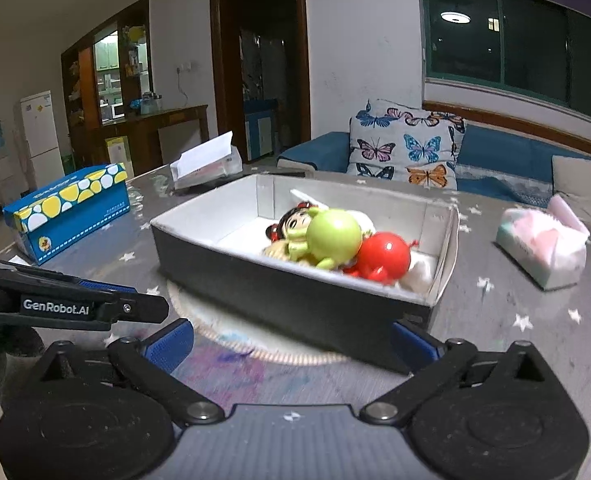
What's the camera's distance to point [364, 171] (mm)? 1582
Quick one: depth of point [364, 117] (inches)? 65.6
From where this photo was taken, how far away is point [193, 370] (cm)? 21.7
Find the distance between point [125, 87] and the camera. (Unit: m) 2.792
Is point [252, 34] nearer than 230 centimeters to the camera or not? No.
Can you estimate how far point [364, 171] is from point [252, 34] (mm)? 2972
